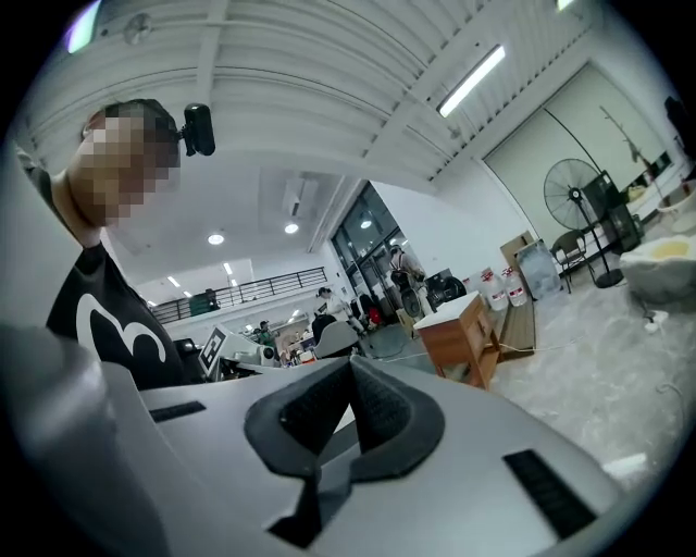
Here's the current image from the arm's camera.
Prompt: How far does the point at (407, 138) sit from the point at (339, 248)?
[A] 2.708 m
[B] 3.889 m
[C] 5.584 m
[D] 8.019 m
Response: [C]

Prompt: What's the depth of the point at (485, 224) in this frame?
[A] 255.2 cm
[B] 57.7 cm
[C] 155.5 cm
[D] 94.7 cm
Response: [A]

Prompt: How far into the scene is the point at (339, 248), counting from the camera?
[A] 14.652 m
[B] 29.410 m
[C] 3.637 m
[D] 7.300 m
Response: [D]

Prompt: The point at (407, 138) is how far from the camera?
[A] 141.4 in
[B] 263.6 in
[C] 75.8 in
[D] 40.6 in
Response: [C]

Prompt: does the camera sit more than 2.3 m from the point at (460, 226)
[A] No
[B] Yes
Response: [B]

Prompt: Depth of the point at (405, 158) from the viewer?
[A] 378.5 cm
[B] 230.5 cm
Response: [B]

